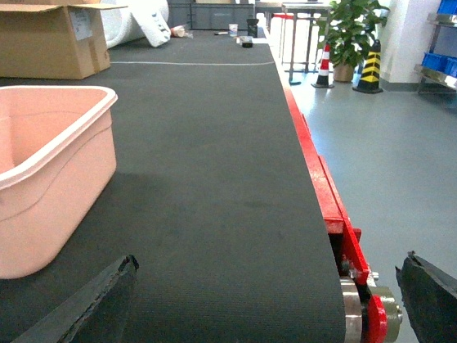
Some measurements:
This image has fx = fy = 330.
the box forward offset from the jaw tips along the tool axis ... 8.1 inches
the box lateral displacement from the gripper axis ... 8.9 inches to the left
